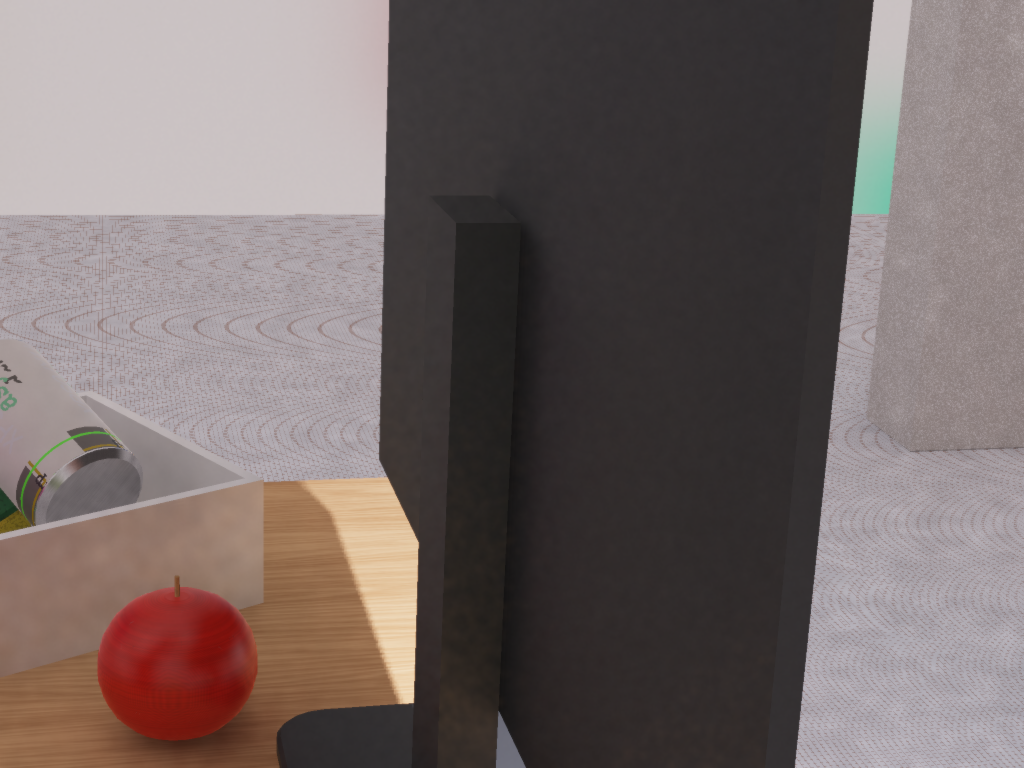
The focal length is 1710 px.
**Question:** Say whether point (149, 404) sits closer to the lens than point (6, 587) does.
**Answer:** nope

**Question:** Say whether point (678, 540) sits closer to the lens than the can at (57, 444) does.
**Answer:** yep

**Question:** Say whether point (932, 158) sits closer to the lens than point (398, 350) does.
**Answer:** nope

